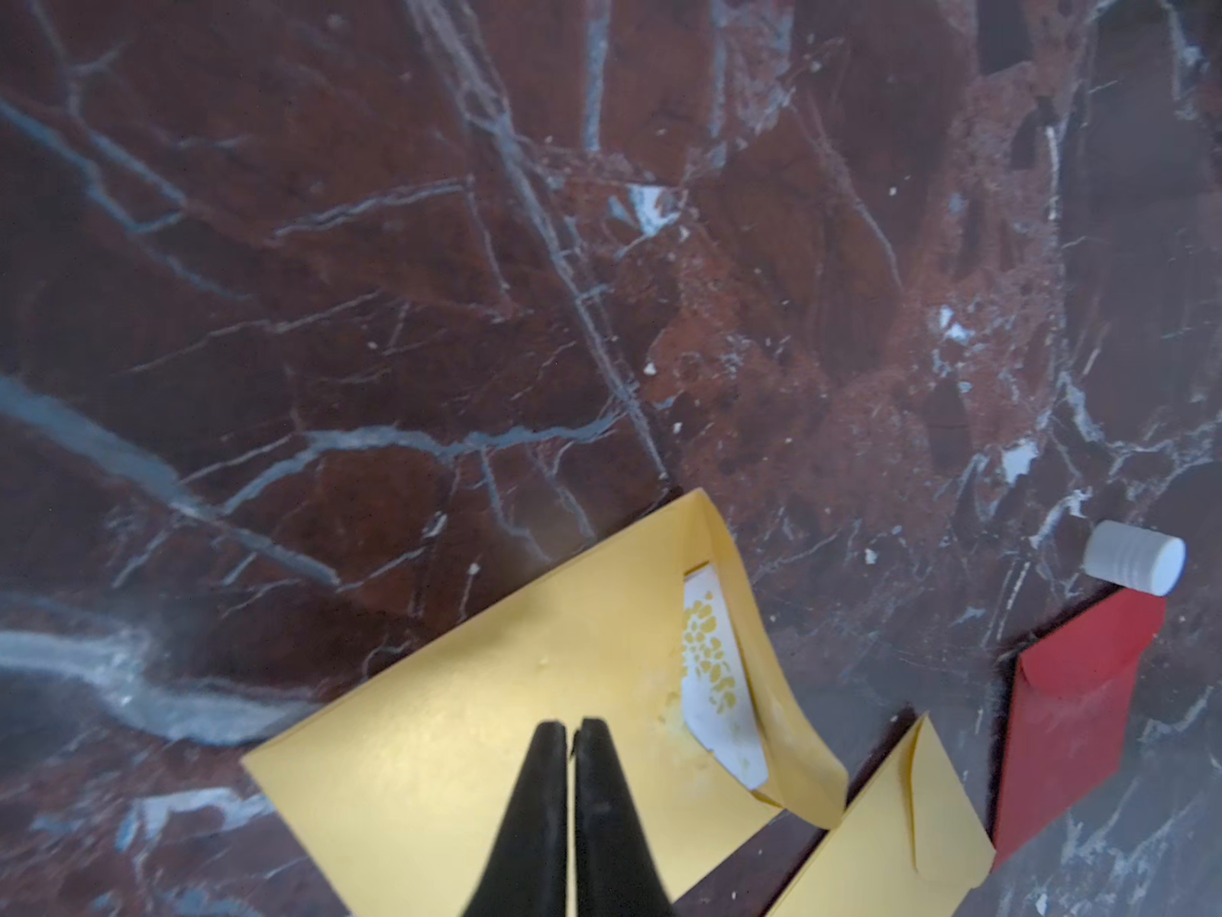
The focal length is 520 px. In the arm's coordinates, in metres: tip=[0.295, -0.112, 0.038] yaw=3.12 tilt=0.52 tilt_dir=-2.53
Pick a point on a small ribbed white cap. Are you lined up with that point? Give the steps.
Small ribbed white cap: at (1134, 555)
Spot straight below the gripper: (524, 671)
Error right in the image ≈ 0.254 m
Error up in the image ≈ -0.007 m, after correcting for the viewing angle (in raw pixels, the point is above the landing spot)
Image right, in the arm's axes = (cos(yaw), sin(yaw)) = (cos(3.12), sin(3.12)) = (-1.000, 0.022)
Image up, in the arm's axes = (-sin(yaw), cos(yaw)) = (-0.022, -1.000)
Move = error right × image right + error up × image up = 0.254 × (-1.000, 0.022) + (-0.007) × (-0.022, -1.000) = (-0.254, 0.013) m
Goal = tip + move = (0.295, -0.112) + (-0.254, 0.013) = (0.041, -0.099) m
Length of the move = √((-0.254)² + 0.013²) = 0.254 m
Lined up (within 0.02 m)? 0.254 ≥ 0.02, so no
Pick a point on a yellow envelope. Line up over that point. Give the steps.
Yellow envelope: at (475, 763)
Spot straight below the gripper: (524, 671)
Error right in the image ≈ -0.013 m
Error up in the image ≈ -0.018 m
Image right, in the arm's axes = (cos(yaw), sin(yaw)) = (cos(3.12), sin(3.12)) = (-1.000, 0.022)
Image up, in the arm's axes = (-sin(yaw), cos(yaw)) = (-0.022, -1.000)
Move = error right × image right + error up × image up = -0.013 × (-1.000, 0.022) + (-0.018) × (-0.022, -1.000) = (0.013, 0.018) m
Goal = tip + move = (0.295, -0.112) + (0.013, 0.018) = (0.308, -0.094) m
Length of the move = √(0.013² + 0.018²) = 0.022 m
Lined up before the move (within 0.02 m)? 0.022 ≥ 0.02, so no
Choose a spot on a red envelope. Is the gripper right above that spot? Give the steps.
Red envelope: at (1071, 714)
Spot straight below the gripper: (524, 671)
Error right in the image ≈ 0.257 m
Error up in the image ≈ -0.081 m
Image right, in the arm's axes = (cos(yaw), sin(yaw)) = (cos(3.12), sin(3.12)) = (-1.000, 0.022)
Image up, in the arm's axes = (-sin(yaw), cos(yaw)) = (-0.022, -1.000)
Move = error right × image right + error up × image up = 0.257 × (-1.000, 0.022) + (-0.081) × (-0.022, -1.000) = (-0.255, 0.087) m
Goal = tip + move = (0.295, -0.112) + (-0.255, 0.087) = (0.040, -0.025) m
Length of the move = √((-0.255)² + 0.087²) = 0.269 m
Lined up (within 0.02 m)? 0.269 ≥ 0.02, so no
